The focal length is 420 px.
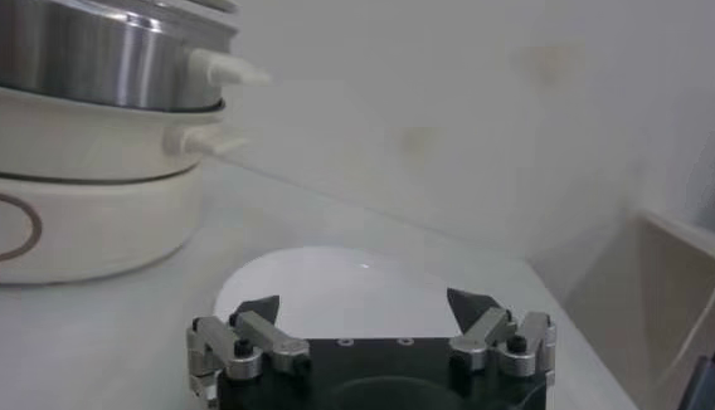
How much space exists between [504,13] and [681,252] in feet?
1.620

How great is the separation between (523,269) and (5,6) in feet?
2.283

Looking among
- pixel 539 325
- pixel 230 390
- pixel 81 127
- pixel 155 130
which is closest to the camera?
pixel 230 390

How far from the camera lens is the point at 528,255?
2.435 feet

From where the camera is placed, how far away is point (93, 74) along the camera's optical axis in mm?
261

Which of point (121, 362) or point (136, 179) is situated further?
point (136, 179)

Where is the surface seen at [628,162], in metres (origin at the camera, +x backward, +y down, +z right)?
(-0.690, -0.069, 0.446)

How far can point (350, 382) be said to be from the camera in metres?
0.139

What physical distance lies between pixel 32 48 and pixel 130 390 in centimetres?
21.5

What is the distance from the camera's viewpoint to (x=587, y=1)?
63.2 cm

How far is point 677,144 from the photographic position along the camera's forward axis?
678 mm

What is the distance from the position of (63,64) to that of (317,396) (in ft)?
0.830

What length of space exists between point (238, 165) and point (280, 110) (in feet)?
0.403

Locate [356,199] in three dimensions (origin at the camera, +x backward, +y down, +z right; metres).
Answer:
(-0.733, -0.010, -0.002)

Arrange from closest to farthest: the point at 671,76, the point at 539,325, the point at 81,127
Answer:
1. the point at 539,325
2. the point at 81,127
3. the point at 671,76

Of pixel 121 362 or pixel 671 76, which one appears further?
pixel 671 76

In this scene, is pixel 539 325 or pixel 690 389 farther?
pixel 690 389

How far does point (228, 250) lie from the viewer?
448mm

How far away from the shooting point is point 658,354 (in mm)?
746

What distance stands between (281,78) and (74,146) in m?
0.455

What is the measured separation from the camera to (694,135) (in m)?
0.673

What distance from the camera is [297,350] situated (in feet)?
0.488

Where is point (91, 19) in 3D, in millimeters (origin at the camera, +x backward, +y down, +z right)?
(-248, -114, -164)
